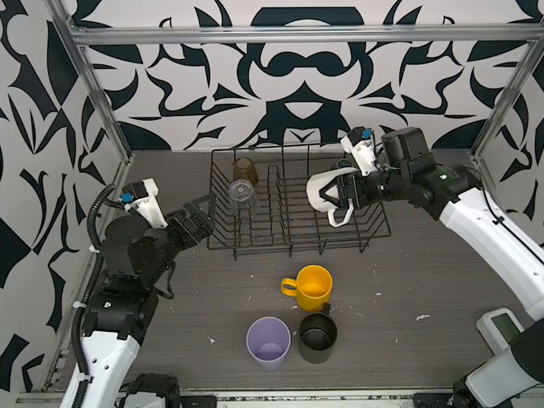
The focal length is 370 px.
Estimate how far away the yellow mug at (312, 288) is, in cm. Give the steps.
Real size ≈ 9.8 cm
Edge pixels: (296, 272), (328, 303)
Apparent size = sqrt((328 - 296)^2 + (303 - 272)^2) = 45 px
Depth = focal length * real size / apparent size = 370 * 9.8 / 45 = 80.6 cm
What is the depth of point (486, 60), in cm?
102.6
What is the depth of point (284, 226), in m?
1.010
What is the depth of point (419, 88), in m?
1.104
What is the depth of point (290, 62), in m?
1.039
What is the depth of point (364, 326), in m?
0.885
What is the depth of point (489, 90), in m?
1.094
